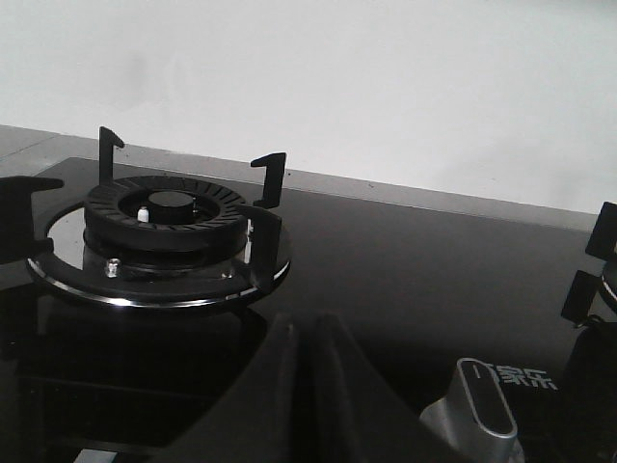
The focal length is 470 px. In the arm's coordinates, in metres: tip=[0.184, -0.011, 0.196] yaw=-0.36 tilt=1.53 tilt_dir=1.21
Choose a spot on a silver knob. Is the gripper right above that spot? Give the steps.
Silver knob: pixel (477, 414)
Going straight down, the gripper lands: below the picture
Error right in the picture ≈ 0.069 m
Error up in the picture ≈ 0.037 m
Picture right, in the arm's axes = (cos(yaw), sin(yaw)) = (cos(-0.36), sin(-0.36)) = (0.936, -0.352)
Picture up, in the arm's axes = (-sin(yaw), cos(yaw)) = (0.352, 0.936)
Move = error right × picture right + error up × picture up = 0.069 × (0.936, -0.352) + 0.037 × (0.352, 0.936) = (0.078, 0.010) m
Goal = tip + move = (0.184, -0.011) + (0.078, 0.010) = (0.262, -0.001) m
Distance to move = √(0.078² + 0.010²) = 0.079 m
Lined up (within 0.02 m)? 0.079 ≥ 0.02, so no
